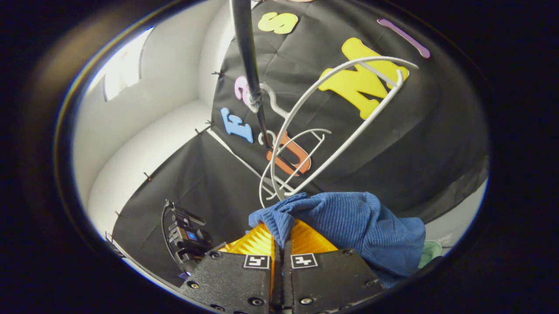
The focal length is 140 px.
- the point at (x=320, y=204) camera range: 12.8 centimeters.
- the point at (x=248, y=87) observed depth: 19.0 centimeters.
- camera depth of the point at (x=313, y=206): 12.9 centimeters.
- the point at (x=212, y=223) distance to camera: 109.1 centimeters.
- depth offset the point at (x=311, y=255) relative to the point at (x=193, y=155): -106.2 centimeters.
